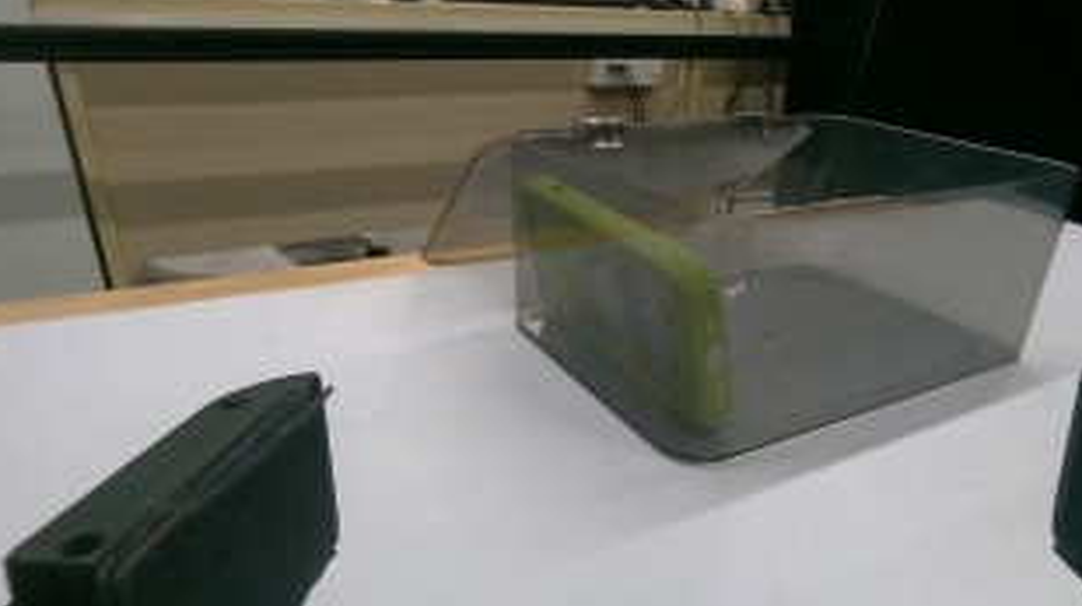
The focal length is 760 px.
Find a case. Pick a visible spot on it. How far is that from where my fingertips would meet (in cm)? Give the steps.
Where the fingertips would meet: at (681, 397), depth ≈ 11.2 cm
Case: at (782, 267), depth ≈ 26.6 cm
Ahead = object depth - fingertip depth = 26.6 - 11.2 = 15.4 cm
Right of the fingertips ≈ 5.0 cm
Down from the fingertips ≈ -3.6 cm
Total distance = √(ahead² + right² + down²) = √(15.4² + 5.0² + (-3.6)²) = 16.6 cm
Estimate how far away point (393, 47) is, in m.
1.091
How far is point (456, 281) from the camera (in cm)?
45.5
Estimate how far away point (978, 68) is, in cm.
154.2
